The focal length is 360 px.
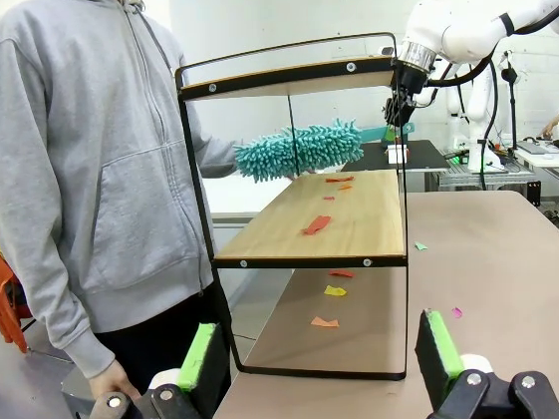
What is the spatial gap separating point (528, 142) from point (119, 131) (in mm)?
2729

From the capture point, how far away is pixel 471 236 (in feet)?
2.303

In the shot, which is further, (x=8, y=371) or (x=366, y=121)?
(x=366, y=121)

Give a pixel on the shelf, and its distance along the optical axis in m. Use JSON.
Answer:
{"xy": [373, 212], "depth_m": 0.450}

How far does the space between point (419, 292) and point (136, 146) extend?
0.500m

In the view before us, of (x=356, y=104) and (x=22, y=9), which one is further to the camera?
(x=356, y=104)

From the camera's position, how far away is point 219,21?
94.39 inches

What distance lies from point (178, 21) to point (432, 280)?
6.525 ft

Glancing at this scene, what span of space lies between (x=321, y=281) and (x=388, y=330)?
186mm

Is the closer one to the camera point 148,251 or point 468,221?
point 148,251

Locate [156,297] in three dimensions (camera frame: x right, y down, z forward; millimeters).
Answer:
(-201, 143, 555)

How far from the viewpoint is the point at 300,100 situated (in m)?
3.517

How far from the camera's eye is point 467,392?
80mm

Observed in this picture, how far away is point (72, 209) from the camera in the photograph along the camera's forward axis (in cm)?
45.1

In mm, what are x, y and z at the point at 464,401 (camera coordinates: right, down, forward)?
(49, 50, 77)

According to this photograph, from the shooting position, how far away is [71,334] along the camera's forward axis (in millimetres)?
406

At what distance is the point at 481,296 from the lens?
0.491m

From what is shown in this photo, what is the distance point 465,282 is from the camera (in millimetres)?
541
